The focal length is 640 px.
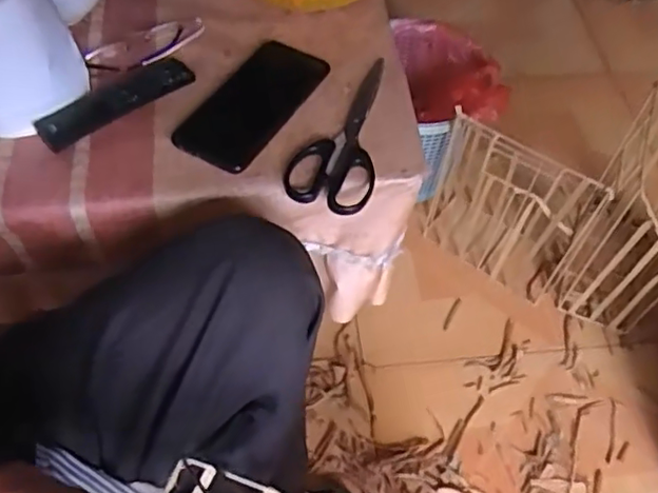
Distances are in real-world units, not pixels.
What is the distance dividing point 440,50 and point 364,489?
0.670 meters

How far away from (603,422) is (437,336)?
0.839ft

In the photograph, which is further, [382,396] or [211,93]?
[382,396]

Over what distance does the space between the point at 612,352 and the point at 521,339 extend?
0.442ft

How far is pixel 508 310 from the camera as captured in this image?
97.9 cm

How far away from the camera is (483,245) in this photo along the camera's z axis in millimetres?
1028

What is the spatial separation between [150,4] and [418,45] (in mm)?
482

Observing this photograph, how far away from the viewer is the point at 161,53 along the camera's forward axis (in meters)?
0.634

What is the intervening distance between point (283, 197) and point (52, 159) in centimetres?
20.1

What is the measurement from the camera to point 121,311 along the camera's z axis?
43.0 cm

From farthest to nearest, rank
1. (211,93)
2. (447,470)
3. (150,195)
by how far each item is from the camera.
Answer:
(447,470), (211,93), (150,195)

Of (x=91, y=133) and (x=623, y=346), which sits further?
(x=623, y=346)

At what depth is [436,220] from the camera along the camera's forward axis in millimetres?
1046

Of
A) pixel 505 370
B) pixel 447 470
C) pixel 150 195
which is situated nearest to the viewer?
pixel 150 195

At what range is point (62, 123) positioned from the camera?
56.2 cm

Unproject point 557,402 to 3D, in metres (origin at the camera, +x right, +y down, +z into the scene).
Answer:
(0.322, 0.221, 0.897)

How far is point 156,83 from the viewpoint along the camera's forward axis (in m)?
0.590

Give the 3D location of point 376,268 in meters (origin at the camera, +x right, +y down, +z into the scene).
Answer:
(0.048, 0.022, 0.635)

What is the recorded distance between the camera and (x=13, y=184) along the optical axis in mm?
531

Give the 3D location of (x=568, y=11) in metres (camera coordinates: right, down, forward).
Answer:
(0.527, -0.518, 1.398)

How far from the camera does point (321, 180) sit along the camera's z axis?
1.786ft

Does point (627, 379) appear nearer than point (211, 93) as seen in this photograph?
No

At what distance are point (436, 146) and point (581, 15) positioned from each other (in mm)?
690
